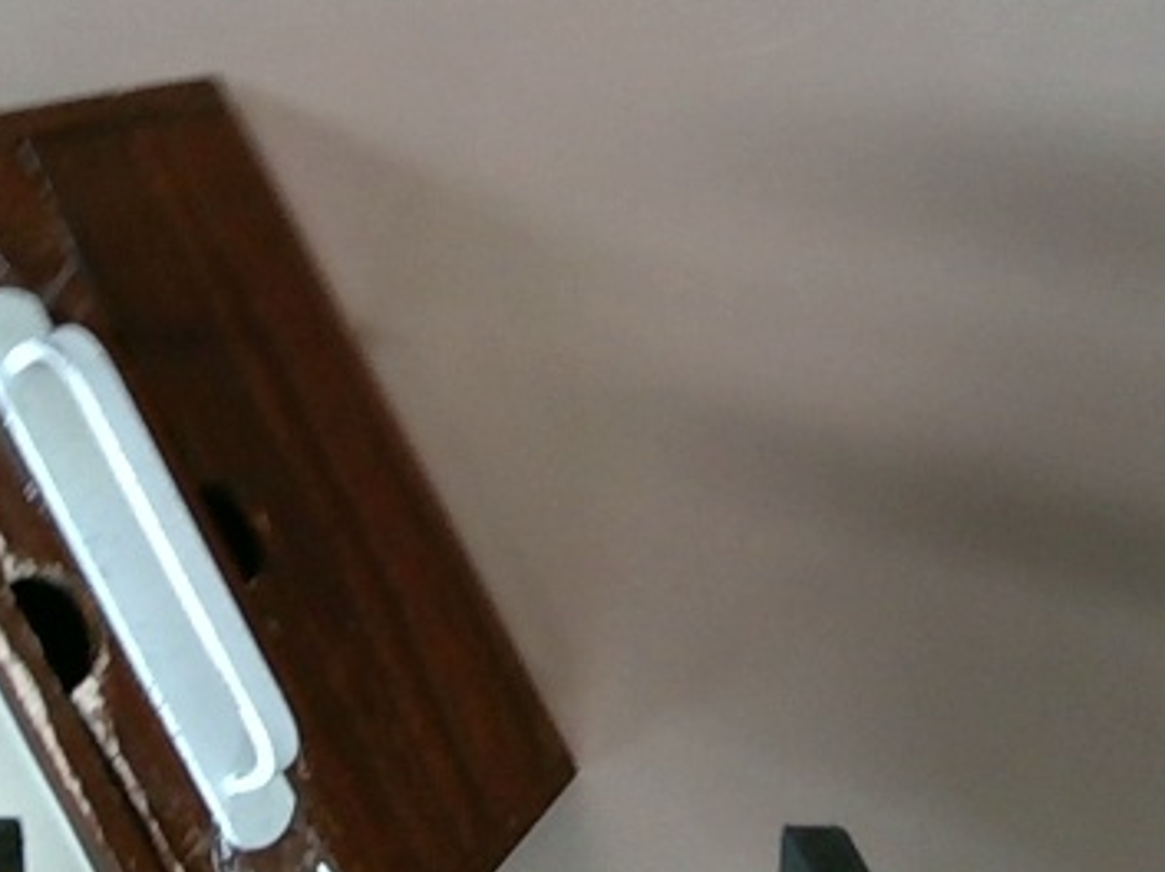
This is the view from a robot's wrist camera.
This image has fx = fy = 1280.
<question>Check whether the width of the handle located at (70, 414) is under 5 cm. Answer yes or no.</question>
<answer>yes</answer>
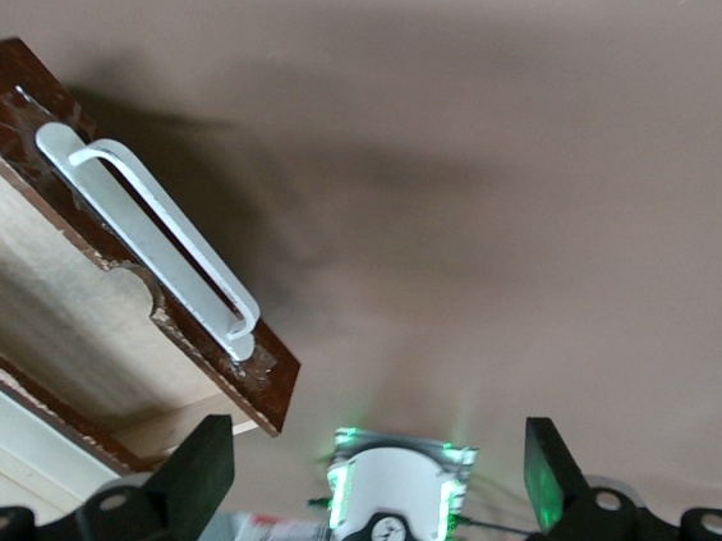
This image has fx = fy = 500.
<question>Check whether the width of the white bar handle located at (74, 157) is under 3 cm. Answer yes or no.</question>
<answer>no</answer>
